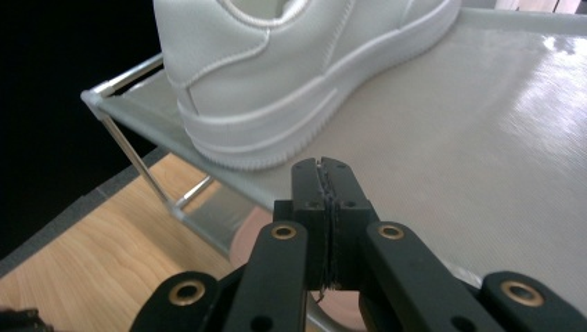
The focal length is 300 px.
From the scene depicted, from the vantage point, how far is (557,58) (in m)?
0.21

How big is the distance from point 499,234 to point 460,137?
0.06 metres

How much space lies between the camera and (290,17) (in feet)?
0.45

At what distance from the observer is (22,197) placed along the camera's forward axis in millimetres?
986

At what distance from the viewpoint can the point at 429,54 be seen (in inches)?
9.33

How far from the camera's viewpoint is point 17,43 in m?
0.81

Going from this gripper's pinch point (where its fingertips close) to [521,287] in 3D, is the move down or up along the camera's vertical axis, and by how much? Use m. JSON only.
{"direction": "down", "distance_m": 0.017}

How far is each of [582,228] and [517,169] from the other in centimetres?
3.7

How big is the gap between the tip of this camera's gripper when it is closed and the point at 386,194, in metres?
0.06

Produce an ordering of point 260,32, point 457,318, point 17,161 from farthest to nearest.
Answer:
point 17,161 > point 260,32 > point 457,318

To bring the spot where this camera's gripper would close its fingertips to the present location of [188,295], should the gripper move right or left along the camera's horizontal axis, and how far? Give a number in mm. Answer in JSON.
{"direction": "left", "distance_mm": 29}

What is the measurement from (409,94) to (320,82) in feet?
0.25

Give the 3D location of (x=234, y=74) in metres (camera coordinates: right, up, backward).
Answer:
(-0.027, 0.042, -0.139)

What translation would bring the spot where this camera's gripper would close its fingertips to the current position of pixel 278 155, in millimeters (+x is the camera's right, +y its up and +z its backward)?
(-17, 12, -58)

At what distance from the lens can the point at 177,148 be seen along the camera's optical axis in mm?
200

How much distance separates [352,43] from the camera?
18.0 cm

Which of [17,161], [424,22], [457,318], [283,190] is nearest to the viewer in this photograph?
[457,318]

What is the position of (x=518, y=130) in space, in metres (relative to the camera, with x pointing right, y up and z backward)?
(0.131, 0.020, -0.173)

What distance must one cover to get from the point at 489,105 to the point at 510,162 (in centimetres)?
4.9

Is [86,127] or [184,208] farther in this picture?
[86,127]

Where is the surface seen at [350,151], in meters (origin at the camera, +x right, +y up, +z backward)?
(0.035, 0.008, -0.181)

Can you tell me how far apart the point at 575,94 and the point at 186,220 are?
0.40m

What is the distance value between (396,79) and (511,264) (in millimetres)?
149

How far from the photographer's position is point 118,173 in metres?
1.22

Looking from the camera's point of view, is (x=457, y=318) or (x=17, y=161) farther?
(x=17, y=161)

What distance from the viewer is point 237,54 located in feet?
0.44

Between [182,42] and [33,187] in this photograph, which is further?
[33,187]
